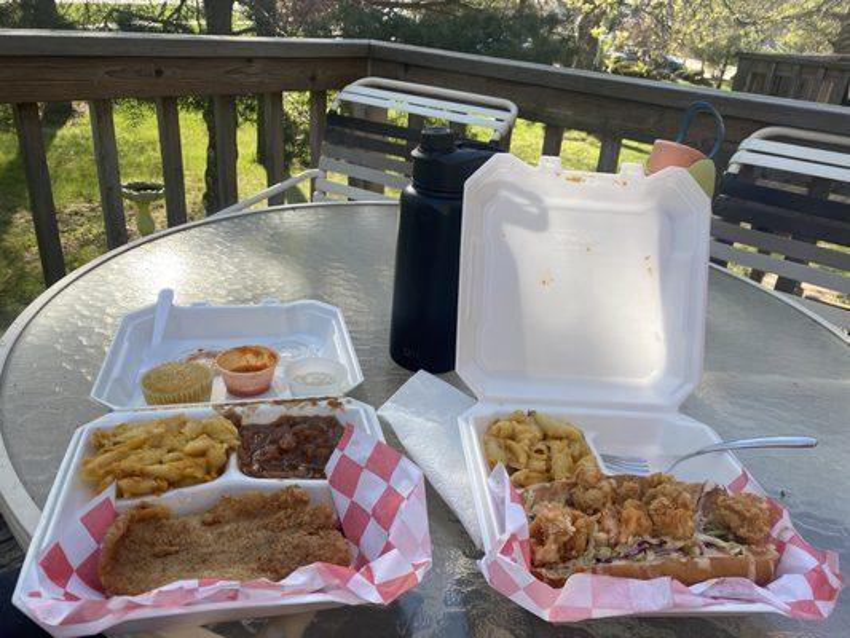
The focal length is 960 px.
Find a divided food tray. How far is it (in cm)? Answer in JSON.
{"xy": [188, 504], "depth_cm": 66.8}
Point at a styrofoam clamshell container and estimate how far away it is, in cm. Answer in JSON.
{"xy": [587, 313], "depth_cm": 81.3}
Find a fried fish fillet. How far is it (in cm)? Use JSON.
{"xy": [220, 541], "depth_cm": 64.0}
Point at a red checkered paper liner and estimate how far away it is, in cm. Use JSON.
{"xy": [654, 595], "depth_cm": 57.4}
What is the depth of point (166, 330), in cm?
89.3
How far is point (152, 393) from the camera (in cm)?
77.5
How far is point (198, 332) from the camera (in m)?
0.910
